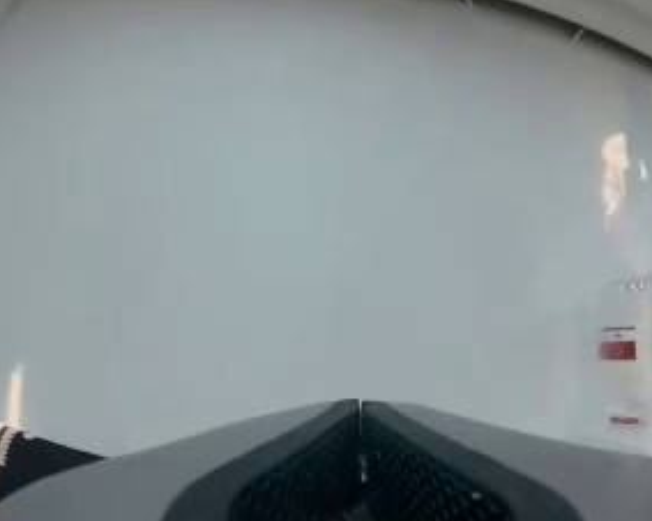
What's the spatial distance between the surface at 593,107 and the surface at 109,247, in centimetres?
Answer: 213.6
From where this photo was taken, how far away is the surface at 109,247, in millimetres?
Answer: 1056
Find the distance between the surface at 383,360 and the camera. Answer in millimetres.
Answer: 1043
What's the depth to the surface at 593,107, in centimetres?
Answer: 130.7
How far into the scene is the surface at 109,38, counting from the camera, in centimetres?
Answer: 121.2
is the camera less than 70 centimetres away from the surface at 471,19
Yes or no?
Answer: No
